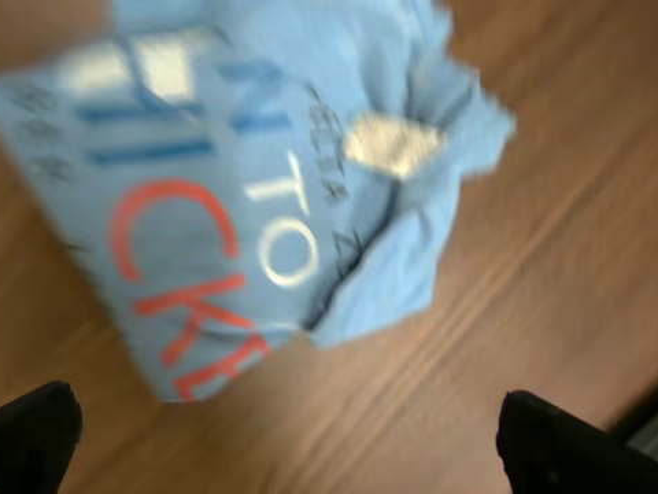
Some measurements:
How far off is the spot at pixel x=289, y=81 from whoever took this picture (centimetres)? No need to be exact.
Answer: approximately 23 cm
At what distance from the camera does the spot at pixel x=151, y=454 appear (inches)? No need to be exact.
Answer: approximately 11 in
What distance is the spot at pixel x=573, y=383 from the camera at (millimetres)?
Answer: approximately 375 mm
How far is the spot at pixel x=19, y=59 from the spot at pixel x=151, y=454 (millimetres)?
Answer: approximately 248 mm
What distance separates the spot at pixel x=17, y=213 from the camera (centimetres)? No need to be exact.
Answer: approximately 23 cm
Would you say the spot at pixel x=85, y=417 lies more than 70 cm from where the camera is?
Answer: nope
